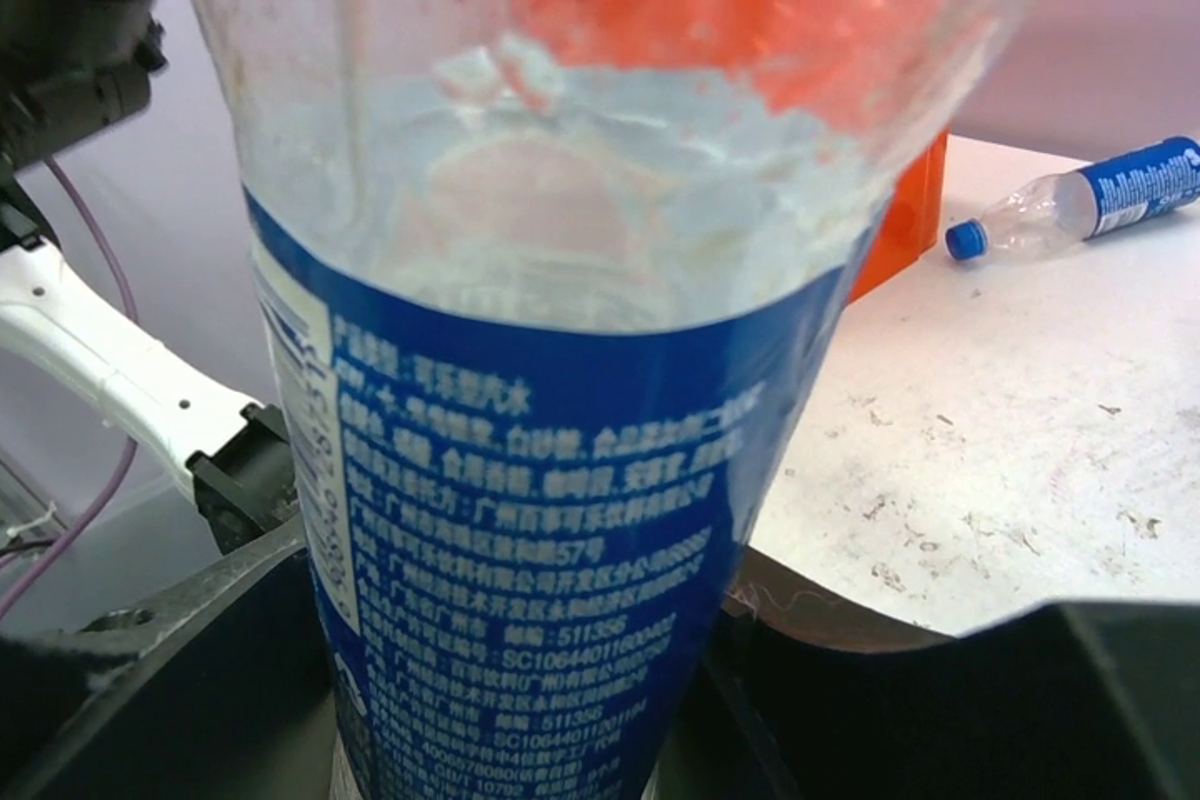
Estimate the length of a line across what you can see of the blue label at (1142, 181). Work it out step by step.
Physical span ≈ 5.2 cm
Edge pixels: (1132, 152), (1154, 215)
Apparent span = √((1154 − 1132)² + (215 − 152)²) = 67 px
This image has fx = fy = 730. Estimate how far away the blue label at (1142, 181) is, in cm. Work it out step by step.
Depth = focal length × physical span / apparent span = 730 × 5.2 / 67 = 56.7 cm
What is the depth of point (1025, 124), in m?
0.73
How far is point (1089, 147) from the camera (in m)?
0.68
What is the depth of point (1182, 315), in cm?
49.1
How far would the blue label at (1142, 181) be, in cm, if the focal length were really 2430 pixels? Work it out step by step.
Depth = focal length × physical span / apparent span = 2430 × 5.2 / 67 = 188.6 cm
